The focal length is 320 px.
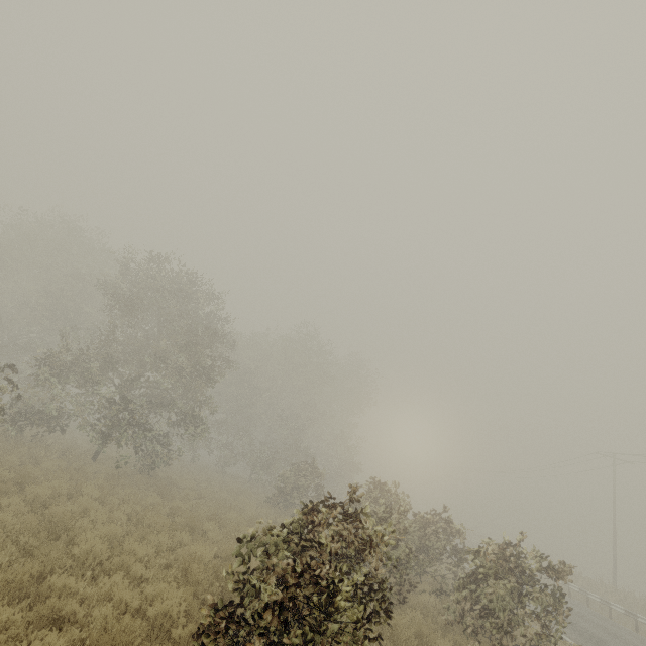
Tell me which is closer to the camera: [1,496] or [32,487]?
[1,496]

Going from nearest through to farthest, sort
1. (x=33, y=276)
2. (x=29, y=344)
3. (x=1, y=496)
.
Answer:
1. (x=1, y=496)
2. (x=29, y=344)
3. (x=33, y=276)

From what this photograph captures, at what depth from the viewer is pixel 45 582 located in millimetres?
5320

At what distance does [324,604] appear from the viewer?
3.99 meters

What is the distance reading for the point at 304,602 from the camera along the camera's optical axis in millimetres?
3598

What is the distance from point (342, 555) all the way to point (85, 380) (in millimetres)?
15665

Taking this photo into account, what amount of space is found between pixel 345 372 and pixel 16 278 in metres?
33.5

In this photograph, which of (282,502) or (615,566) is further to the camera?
(615,566)

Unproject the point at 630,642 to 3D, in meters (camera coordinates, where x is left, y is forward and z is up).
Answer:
(-13.09, 13.76, -13.61)

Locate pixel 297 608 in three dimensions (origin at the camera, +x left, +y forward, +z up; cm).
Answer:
(30, 373, -329)

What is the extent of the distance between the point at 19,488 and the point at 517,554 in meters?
14.4

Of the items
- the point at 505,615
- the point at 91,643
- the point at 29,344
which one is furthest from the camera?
the point at 29,344

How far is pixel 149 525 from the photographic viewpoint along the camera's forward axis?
10125 millimetres

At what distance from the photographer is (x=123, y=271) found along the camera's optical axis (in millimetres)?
19516

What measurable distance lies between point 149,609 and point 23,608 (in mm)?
1747

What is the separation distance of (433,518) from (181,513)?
10.3 meters

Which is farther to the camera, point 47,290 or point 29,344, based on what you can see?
point 47,290

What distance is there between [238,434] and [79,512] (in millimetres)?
23769

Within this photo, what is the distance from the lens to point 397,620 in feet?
24.5

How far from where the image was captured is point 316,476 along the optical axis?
21750 mm

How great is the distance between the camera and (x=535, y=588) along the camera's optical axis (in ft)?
25.5

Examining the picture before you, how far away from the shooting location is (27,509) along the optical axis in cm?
797

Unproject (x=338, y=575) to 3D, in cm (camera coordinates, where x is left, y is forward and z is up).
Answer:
(-20, 410, -321)
